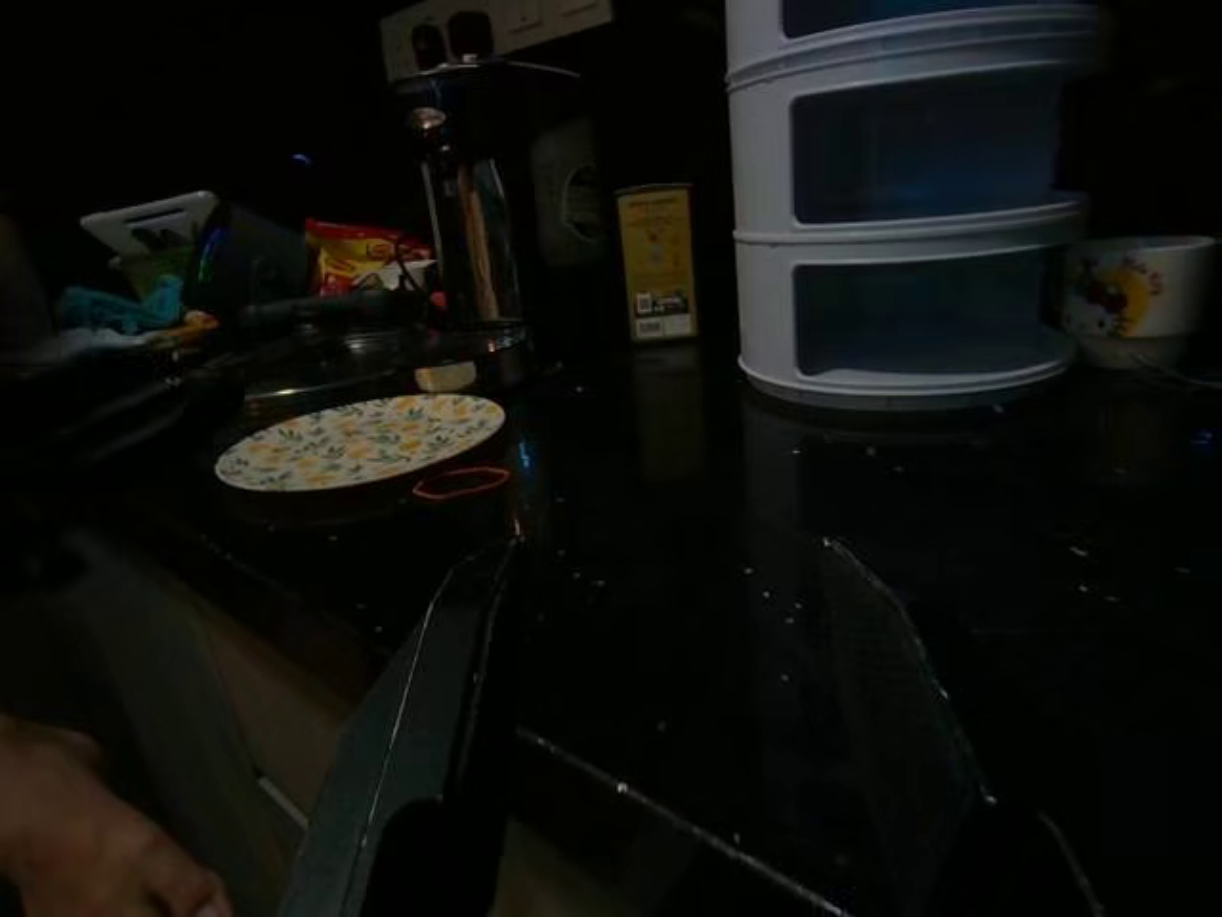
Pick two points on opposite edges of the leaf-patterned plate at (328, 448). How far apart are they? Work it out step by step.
Real size ≈ 18.5 cm
Endpoints: (214, 469), (502, 417)
Size in pixels = √((502 - 214)² + (469 - 417)²) = 293 px
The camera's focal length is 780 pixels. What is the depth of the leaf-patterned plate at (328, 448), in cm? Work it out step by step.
Depth = focal length · real size / size in pixels = 780 · 18.5 / 293 = 49.2 cm
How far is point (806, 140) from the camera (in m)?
0.478
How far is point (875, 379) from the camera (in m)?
0.497
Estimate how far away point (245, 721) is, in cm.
53.4
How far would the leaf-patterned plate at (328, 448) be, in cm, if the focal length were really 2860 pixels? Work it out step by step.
Depth = focal length · real size / size in pixels = 2860 · 18.5 / 293 = 180.6 cm
